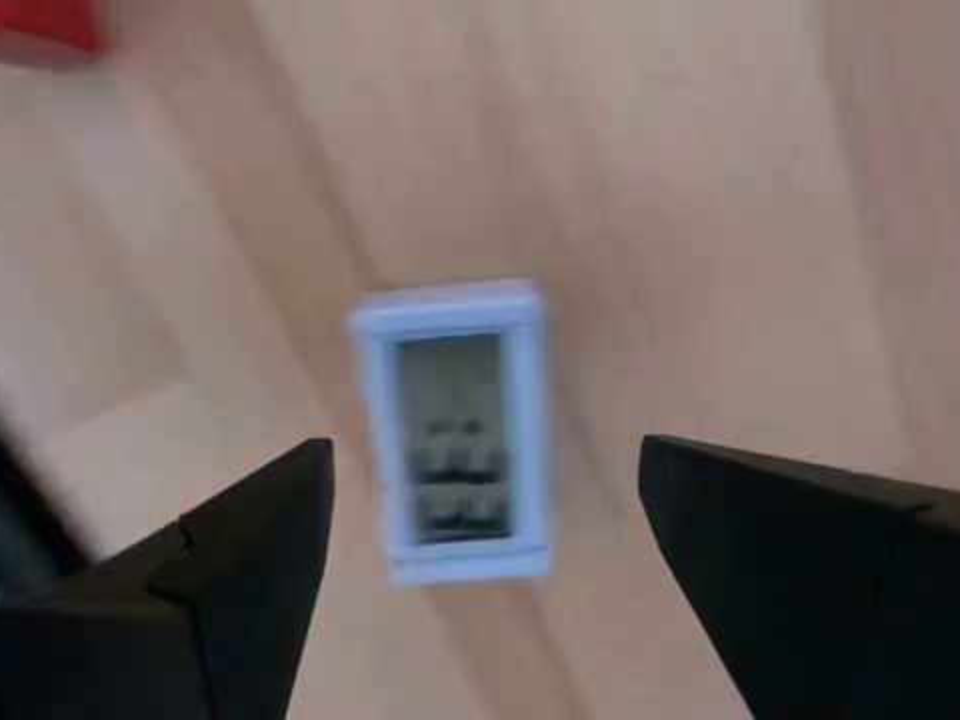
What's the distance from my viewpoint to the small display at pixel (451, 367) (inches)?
Around 5.0in

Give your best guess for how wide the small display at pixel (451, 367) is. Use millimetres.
Around 20mm

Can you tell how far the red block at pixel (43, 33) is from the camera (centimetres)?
Around 10.2cm

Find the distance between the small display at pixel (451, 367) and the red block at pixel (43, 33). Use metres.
Around 0.088m

